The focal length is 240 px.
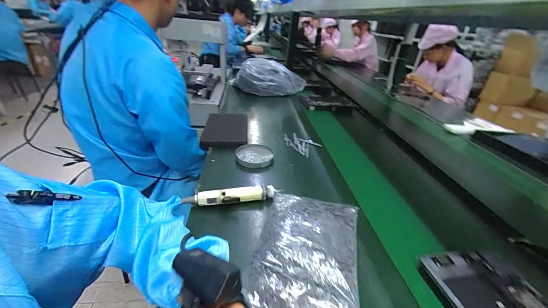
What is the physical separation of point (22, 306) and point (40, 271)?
0.047 meters

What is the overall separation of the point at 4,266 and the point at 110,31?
23.98 inches

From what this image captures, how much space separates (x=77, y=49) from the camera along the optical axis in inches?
22.13

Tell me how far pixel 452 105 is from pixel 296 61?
142.8 centimetres

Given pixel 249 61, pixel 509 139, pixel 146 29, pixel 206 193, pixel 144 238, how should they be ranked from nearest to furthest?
pixel 144 238, pixel 206 193, pixel 146 29, pixel 509 139, pixel 249 61

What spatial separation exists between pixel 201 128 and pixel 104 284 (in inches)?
33.40

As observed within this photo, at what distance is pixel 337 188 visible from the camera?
1.976 feet

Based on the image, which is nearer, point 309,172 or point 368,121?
point 309,172

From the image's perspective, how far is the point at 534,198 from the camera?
0.848m

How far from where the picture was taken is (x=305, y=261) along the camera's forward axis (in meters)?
0.398

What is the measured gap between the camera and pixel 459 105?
189.3cm

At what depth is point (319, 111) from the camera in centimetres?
117.0

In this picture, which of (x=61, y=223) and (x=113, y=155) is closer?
(x=61, y=223)

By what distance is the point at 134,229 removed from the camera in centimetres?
29.8

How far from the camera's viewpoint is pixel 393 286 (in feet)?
1.273

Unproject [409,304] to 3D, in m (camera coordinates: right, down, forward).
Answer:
(0.210, 0.234, 0.367)

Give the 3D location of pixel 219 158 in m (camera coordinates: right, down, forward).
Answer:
(-0.169, 0.014, 0.738)

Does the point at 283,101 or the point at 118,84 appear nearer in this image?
the point at 118,84

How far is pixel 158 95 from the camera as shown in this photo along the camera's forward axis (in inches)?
23.80

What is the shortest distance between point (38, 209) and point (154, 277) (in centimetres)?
12.1

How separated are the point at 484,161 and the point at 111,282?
1.710 metres

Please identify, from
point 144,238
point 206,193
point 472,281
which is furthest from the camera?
point 206,193

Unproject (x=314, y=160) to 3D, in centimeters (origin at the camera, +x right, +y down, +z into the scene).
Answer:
(12.7, 2.2, 74.8)
